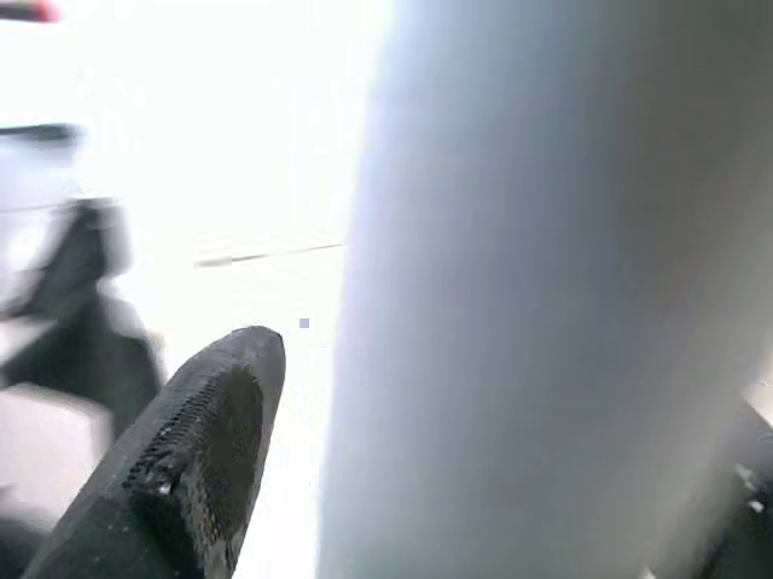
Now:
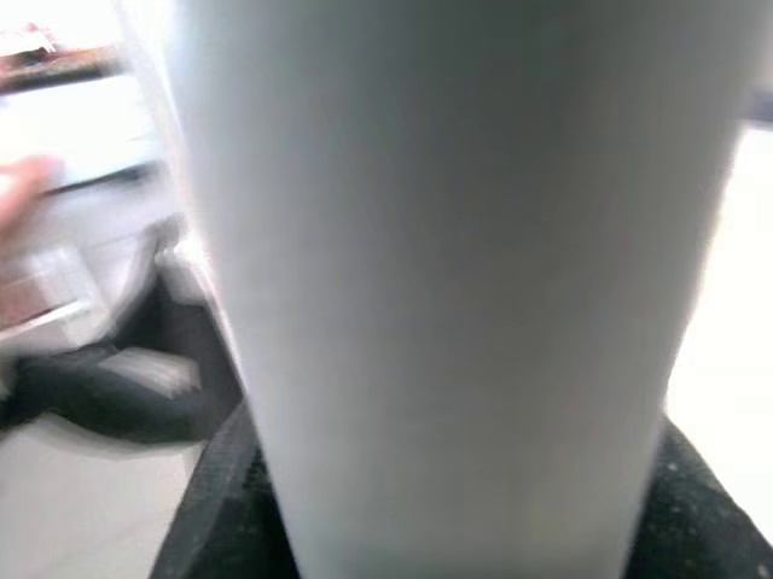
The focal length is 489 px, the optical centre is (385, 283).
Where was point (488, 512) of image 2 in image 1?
out of view
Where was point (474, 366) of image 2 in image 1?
out of view
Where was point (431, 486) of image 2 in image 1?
out of view
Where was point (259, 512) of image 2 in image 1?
on the gripper
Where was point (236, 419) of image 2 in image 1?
on the gripper
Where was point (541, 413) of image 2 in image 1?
out of view
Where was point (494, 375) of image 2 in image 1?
out of view
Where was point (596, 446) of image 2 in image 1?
out of view
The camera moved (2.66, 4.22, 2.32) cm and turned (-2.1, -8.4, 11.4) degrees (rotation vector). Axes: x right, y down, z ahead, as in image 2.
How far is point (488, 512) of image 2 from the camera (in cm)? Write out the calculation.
In image 1: out of view, so can't triangulate
Depth by eye ≈ 5.9 cm
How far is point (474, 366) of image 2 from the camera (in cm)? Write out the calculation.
In image 1: out of view, so can't triangulate
Depth by eye ≈ 5.0 cm
